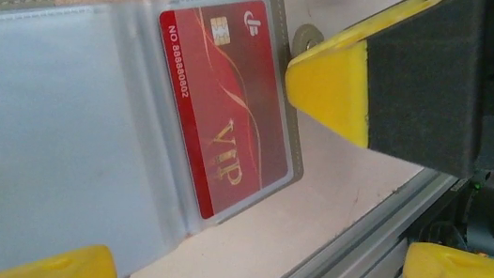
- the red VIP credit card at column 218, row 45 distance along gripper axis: 8 cm.
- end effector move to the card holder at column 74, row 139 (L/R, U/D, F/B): Left: 6 cm; up: 2 cm; forward: 4 cm.
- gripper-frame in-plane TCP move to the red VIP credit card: Left: 2 cm; up: 4 cm.
